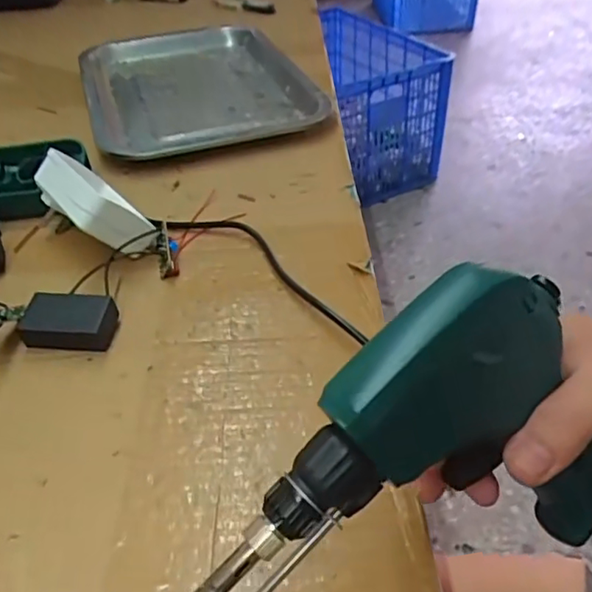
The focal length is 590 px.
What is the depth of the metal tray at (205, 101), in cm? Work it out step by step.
Edges: (94, 140), (329, 98)
Actual span ~ 24.6 cm
Apparent span = sqrt((329 - 94)**2 + (140 - 98)**2) = 239 px
Distance = focal length * actual span / apparent span = 590 * 24.6 / 239 = 60.7 cm
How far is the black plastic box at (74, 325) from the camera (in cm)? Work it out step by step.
Edges: (19, 319), (118, 326)
Actual span ~ 5.7 cm
Apparent span = sqrt((118 - 19)**2 + (326 - 319)**2) = 99 px
Distance = focal length * actual span / apparent span = 590 * 5.7 / 99 = 34.0 cm
